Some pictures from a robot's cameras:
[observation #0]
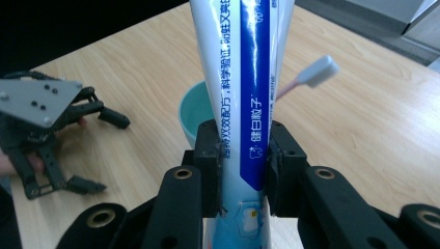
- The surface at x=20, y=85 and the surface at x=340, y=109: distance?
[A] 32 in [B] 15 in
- B
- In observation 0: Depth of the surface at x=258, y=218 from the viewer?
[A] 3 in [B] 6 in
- A
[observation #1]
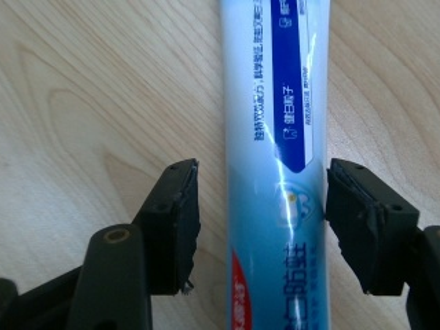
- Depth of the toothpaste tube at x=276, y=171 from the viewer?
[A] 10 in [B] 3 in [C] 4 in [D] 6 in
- C
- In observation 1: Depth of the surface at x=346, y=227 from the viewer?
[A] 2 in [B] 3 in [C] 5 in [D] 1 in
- B
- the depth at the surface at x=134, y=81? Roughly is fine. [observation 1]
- 6 in.
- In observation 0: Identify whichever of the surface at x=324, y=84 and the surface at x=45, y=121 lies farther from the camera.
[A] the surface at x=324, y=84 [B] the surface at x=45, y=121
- A
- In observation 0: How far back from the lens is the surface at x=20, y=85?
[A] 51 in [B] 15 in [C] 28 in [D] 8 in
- D
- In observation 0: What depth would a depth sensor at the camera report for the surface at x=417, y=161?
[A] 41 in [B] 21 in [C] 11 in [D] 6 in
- C
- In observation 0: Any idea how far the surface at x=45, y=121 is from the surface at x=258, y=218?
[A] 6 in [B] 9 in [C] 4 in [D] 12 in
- B
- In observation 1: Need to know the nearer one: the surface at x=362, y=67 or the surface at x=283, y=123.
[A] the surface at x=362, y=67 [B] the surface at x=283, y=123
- B
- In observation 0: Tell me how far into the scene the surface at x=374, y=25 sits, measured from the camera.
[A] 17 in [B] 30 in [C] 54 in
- C
